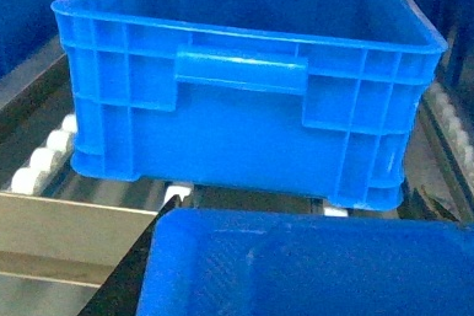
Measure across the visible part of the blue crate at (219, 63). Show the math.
True span ≈ 29.0 cm
Endpoints: (63, 45), (426, 87)
Span in the image = √((426 - 63)² + (87 - 45)²) = 365 px
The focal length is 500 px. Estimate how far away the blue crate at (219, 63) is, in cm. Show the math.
Depth = focal length × true span / span in the image = 500 × 29.0 / 365 = 39.7 cm
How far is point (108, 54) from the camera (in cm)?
39.7
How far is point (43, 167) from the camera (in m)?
0.486
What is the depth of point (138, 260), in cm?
7.3
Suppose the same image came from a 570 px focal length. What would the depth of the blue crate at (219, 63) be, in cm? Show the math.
Depth = focal length × true span / span in the image = 570 × 29.0 / 365 = 45.3 cm
